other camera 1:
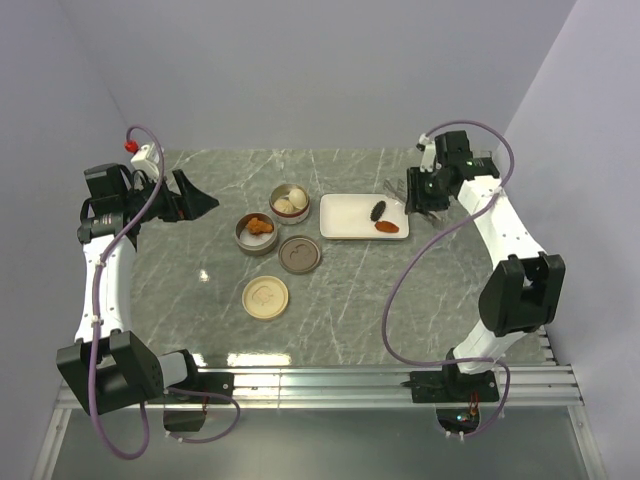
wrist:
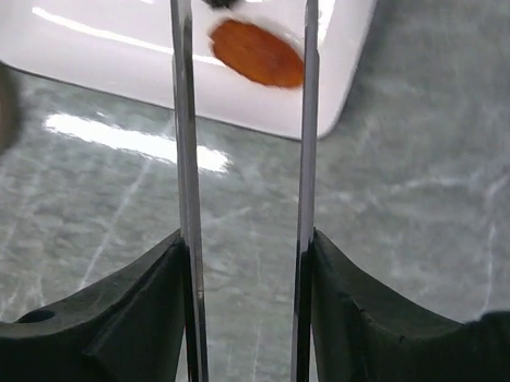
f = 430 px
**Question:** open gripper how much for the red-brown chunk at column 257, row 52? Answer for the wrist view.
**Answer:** The real width of the red-brown chunk at column 257, row 52 is roughly 32mm.

